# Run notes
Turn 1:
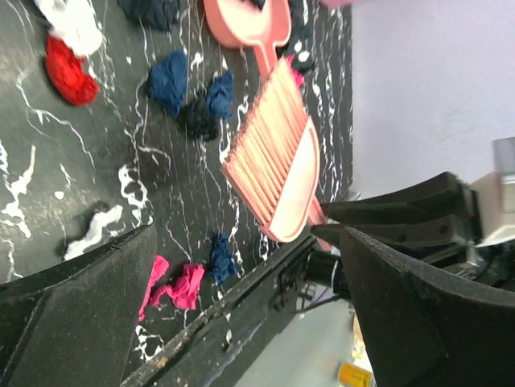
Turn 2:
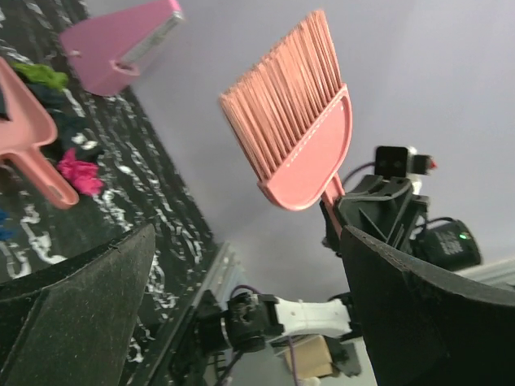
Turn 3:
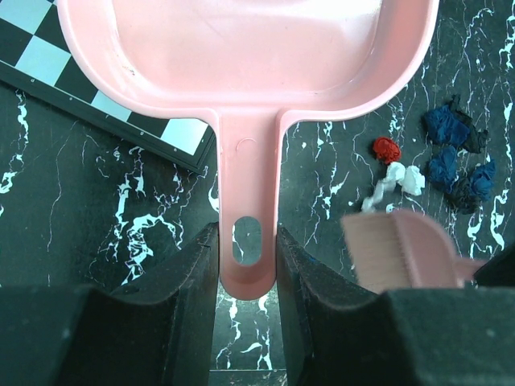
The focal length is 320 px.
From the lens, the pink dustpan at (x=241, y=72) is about 14 cm away.
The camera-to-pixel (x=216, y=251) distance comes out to 12 cm.
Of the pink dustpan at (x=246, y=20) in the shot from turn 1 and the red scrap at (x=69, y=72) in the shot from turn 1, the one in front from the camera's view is the red scrap.
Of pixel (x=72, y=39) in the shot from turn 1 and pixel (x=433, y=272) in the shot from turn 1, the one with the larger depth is pixel (x=72, y=39) in the shot from turn 1.
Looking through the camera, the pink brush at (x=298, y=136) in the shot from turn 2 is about 23 cm away.
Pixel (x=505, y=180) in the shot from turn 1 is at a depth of 21 cm.
